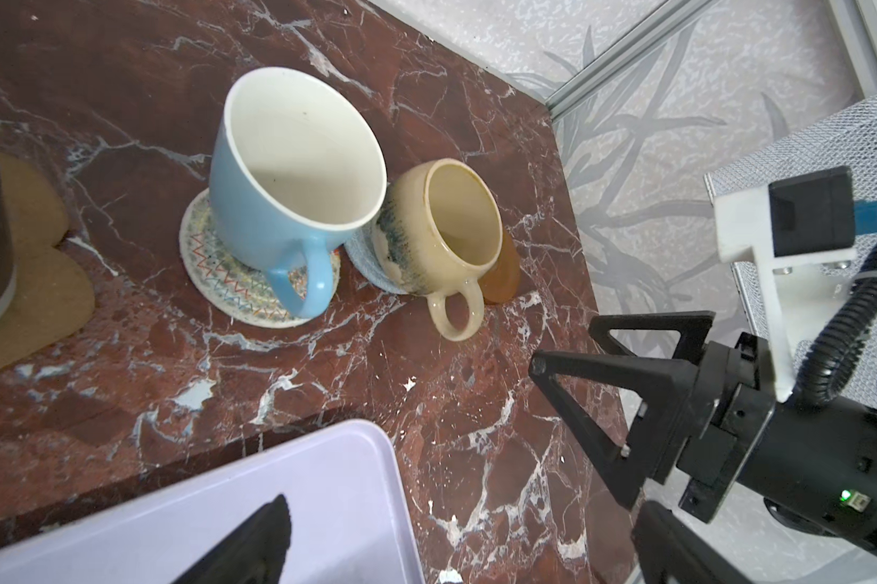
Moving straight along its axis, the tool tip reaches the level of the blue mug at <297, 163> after 20.2cm.
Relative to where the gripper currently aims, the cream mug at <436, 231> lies 1.5cm to the left and 2.4cm up.
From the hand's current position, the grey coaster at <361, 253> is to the left.
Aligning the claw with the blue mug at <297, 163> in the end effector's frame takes 10.8cm to the left and 6.6cm up.
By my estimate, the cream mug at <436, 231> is 25.8cm from the camera.
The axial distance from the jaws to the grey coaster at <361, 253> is 24.7cm.
